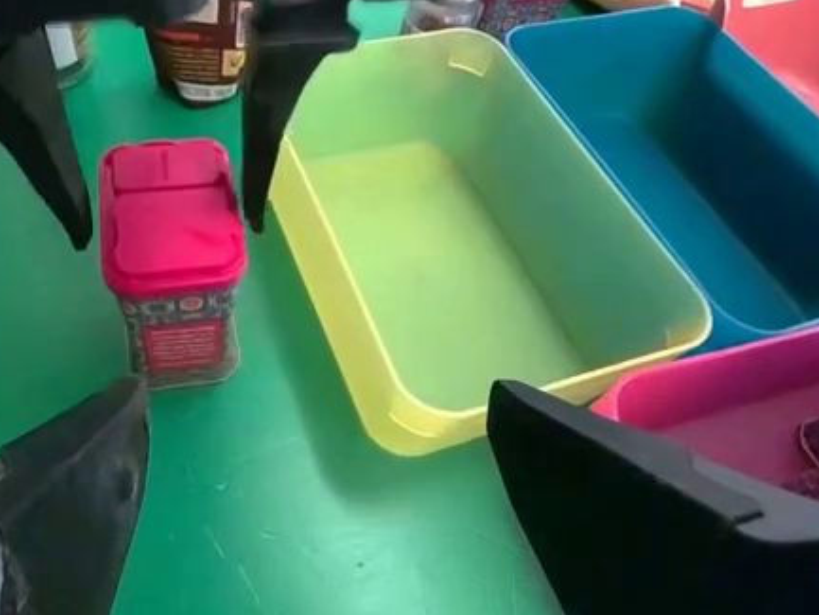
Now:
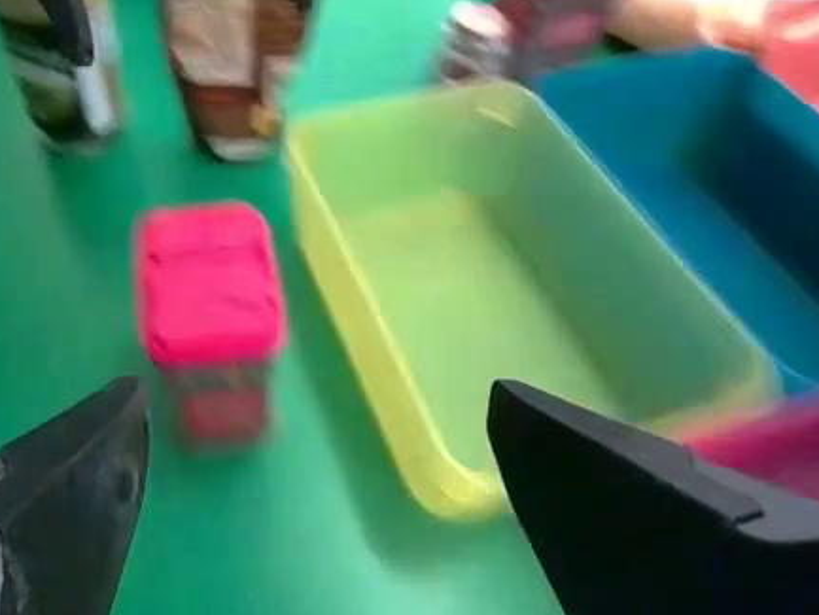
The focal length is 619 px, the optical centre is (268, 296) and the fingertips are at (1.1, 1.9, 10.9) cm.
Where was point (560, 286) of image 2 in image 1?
[522, 238]
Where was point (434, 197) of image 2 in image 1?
[400, 144]
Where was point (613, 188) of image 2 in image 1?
[578, 143]
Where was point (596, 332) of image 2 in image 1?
[556, 283]
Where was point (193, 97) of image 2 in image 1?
[159, 35]
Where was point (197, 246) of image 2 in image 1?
[161, 180]
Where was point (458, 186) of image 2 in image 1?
[426, 135]
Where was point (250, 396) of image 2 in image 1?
[209, 330]
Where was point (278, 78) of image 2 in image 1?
[244, 15]
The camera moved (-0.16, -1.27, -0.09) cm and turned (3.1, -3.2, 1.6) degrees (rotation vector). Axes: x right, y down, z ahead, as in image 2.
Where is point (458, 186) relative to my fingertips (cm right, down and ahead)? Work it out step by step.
In image 1: (426, 135)
Lens distortion: small
Without the rotation = (426, 135) rotated by (-3.1, 3.2, -1.6) degrees = (457, 163)
Shift in y = 163 − 186 = -23 px
Pixels from centre = 163 − 296 = -133 px
Depth = (focal length × move down − pixels from centre × move ahead) / shift = (619 × (-1.27) − (-133) × (-0.09)) / (-23) = (-786.13 − 11.97) / (-23) = -798.1 / (-23) = 34.7 cm
Right of the camera = (x − centre x) × depth / focal length = (458 − 268) × 34.7 / 619 = 10.7 cm
Down from the camera = (y − centre y) × depth / focal length = (186 − 296) × 34.7 / 619 = -6.2 cm
From the fingertips = (right, down, depth) − fingertips = (10.7, -6.2, 34.7) − (1.1, 1.9, 10.9) = (9.6, -8.1, 23.8) cm
Between the fingers? no
